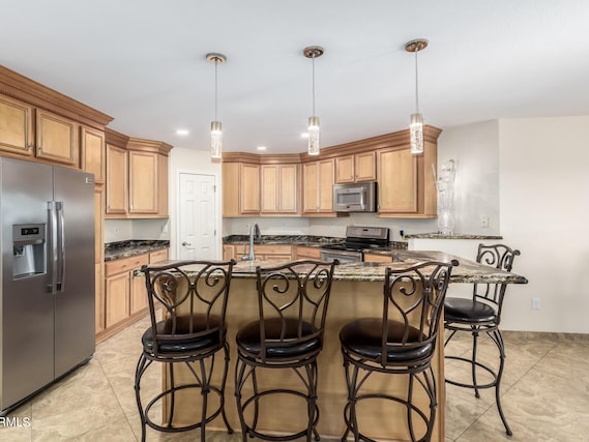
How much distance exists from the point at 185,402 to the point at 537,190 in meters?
3.84

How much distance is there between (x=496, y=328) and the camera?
6.97ft

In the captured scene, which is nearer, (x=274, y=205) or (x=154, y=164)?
(x=154, y=164)

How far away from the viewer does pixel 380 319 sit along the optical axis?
1882mm

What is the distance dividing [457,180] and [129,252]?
12.9ft

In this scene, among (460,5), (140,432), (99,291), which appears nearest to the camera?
(460,5)

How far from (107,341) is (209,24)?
3.25 meters

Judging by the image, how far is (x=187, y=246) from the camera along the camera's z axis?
4985 mm

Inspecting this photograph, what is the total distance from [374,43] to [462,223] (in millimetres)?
2625

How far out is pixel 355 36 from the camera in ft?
6.42

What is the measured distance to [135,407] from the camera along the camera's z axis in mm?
2317

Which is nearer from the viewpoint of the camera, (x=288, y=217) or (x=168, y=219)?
(x=168, y=219)

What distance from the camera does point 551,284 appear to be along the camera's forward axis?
356 centimetres

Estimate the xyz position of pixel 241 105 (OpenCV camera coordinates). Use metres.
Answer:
(-0.49, -1.08, 3.12)

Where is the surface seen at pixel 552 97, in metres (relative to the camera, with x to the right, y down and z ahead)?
(2.26, -1.08, 2.98)

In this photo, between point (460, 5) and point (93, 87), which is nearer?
point (460, 5)

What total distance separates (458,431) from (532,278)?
225 cm

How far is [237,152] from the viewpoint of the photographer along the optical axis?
5321 millimetres

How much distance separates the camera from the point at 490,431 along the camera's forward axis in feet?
6.82

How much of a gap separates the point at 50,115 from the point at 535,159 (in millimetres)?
4634

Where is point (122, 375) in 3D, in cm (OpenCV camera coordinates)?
(-144, 130, 279)

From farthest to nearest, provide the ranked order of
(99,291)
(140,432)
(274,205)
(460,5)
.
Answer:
(274,205) > (99,291) > (140,432) > (460,5)

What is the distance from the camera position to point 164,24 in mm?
1816
